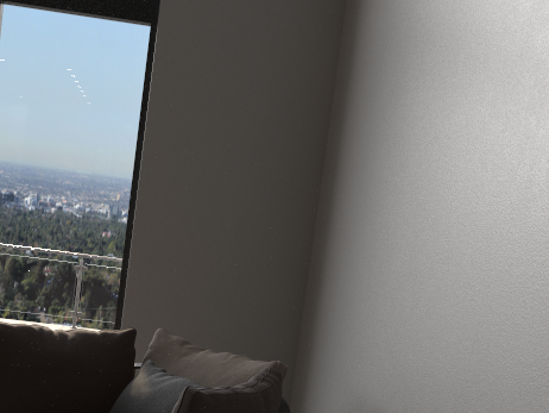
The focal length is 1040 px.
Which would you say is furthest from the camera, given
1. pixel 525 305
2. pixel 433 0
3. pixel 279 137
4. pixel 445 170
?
pixel 279 137

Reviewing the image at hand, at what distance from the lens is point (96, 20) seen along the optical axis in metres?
5.67

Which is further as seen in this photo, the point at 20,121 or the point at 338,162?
the point at 20,121

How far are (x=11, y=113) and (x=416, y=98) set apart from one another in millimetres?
2599

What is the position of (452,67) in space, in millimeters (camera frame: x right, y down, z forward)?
(582, -451, 3495)

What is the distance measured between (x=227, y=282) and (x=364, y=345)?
5.02 feet

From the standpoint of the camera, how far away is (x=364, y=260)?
4345mm

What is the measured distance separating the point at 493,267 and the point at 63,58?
11.3 feet

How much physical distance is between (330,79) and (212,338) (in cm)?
151

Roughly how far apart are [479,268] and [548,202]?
0.45 meters

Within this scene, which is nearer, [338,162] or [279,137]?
[338,162]

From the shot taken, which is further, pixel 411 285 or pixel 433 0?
pixel 433 0

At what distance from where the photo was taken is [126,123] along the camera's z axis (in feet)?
18.7

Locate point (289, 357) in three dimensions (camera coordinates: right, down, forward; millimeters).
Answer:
(80, 818, 5588)

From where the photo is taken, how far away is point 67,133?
223 inches

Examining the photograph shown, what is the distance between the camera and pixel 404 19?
4.25 m

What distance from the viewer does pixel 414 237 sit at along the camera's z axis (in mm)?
3648

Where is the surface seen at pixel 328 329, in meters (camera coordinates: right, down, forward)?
(0.25, 0.58, 4.87)

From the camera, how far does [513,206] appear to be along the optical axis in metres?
2.75

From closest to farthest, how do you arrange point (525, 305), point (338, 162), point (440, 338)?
point (525, 305), point (440, 338), point (338, 162)

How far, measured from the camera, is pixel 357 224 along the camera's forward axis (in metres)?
4.58

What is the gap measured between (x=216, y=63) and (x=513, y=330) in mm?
3190

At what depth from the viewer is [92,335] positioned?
4.47 m
